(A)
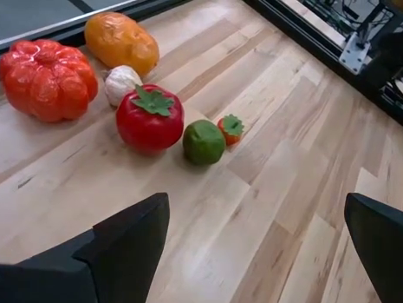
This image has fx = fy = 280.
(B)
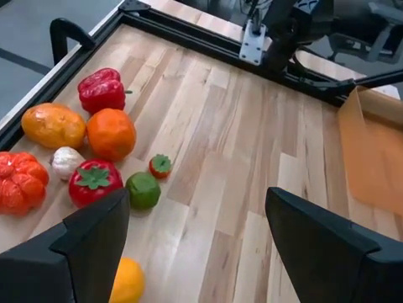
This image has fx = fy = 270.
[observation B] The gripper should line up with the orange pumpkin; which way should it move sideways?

Left.

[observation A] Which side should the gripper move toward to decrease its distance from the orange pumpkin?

Left.

